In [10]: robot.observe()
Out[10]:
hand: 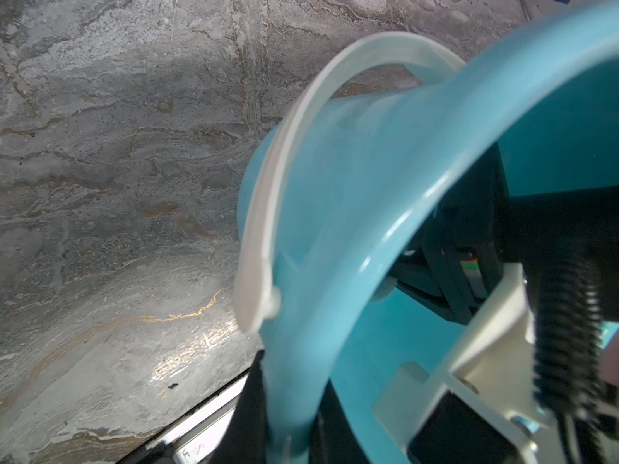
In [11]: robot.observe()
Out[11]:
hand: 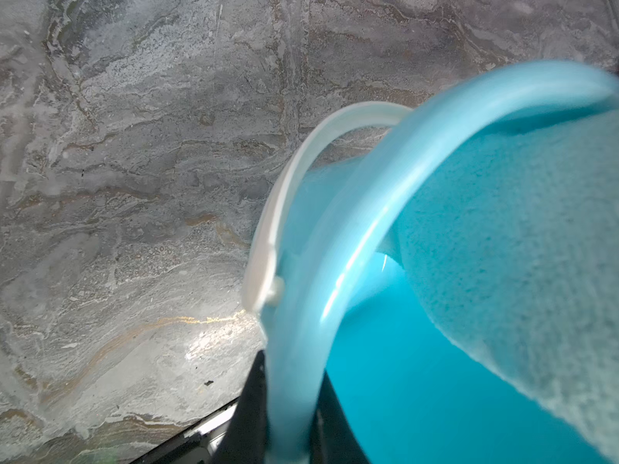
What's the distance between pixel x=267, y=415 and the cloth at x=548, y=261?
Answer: 0.084 m.
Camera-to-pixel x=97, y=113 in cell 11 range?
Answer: 0.193 m.
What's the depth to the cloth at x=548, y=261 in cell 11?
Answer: 0.074 m.
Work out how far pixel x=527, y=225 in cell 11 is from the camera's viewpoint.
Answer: 0.078 m.
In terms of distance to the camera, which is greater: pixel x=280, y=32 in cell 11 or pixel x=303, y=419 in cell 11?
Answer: Pixel x=280, y=32 in cell 11.
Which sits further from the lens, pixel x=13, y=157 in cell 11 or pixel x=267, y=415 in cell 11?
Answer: Pixel x=13, y=157 in cell 11.
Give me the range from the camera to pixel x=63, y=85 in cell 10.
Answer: 0.179 m.
